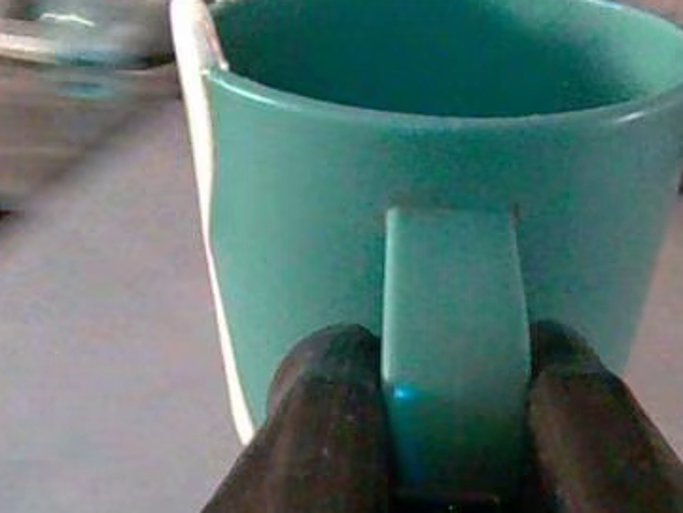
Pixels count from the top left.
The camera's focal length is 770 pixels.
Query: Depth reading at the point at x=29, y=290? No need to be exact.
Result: Roughly 41cm from the viewpoint.
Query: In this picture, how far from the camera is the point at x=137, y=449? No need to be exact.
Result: 29cm or so.
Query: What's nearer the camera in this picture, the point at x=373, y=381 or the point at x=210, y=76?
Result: The point at x=373, y=381, it seems.
